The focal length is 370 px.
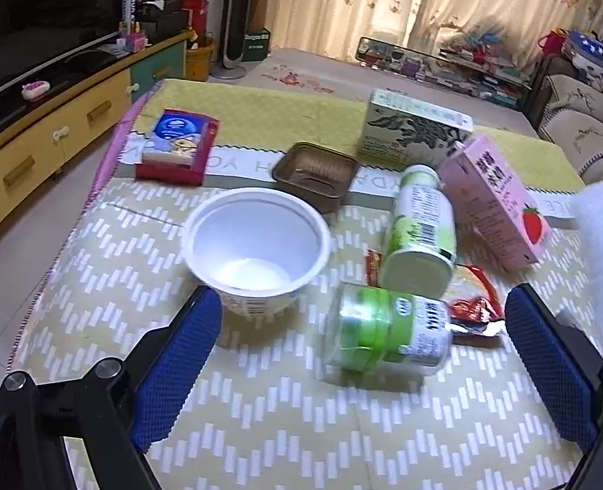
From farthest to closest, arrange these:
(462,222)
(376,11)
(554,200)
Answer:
(376,11)
(554,200)
(462,222)

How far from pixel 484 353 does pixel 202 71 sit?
2275mm

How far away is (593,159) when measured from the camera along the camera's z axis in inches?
50.24

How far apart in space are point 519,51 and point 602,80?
825 mm

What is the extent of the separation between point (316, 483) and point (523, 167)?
45.9 cm

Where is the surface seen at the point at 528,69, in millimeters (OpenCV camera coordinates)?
(1697, -1304, 2192)

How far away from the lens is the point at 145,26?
62.31 inches

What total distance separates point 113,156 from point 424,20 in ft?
9.188

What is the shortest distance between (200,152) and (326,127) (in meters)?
0.159

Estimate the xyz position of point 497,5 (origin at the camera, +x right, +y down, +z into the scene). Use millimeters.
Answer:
(1412, -1761, 2045)

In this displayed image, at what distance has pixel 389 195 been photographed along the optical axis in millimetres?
365

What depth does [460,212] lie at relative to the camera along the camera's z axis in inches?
12.39

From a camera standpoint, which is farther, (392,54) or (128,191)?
(392,54)

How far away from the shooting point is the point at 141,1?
1.517 meters

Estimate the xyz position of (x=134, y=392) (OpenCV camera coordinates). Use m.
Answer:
(-0.037, 0.033, 0.072)

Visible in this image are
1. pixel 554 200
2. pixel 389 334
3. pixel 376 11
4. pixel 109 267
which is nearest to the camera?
pixel 389 334

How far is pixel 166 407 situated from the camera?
0.080 m

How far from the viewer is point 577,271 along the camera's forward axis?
31.5 cm

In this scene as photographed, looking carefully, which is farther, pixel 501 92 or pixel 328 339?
pixel 501 92

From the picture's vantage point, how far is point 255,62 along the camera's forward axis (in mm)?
2382

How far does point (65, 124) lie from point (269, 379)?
1.456 meters

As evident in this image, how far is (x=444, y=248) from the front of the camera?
236 millimetres

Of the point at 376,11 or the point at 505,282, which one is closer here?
the point at 505,282
